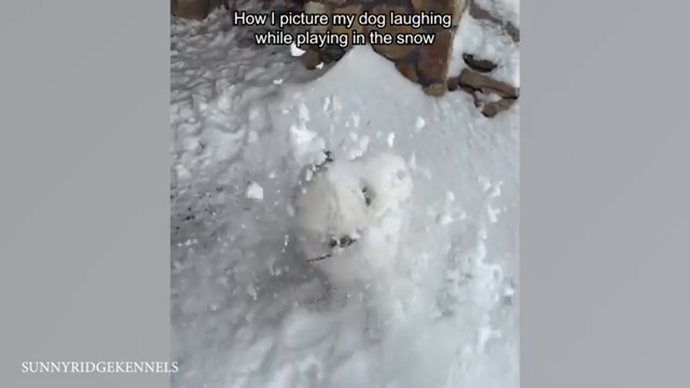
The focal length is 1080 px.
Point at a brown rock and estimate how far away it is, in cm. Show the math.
Pixel: (487, 84)
Opposite edges: (459, 76), (519, 95)
Apparent size = √((519 - 459)² + (95 - 76)²) = 63 px
True size ≈ 23.0 cm
Distance from the camera = focal length × true size / apparent size = 1080 × 23.0 / 63 = 394.3 cm
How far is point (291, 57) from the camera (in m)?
3.935
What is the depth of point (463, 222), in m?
3.888
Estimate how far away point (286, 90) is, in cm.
390.8
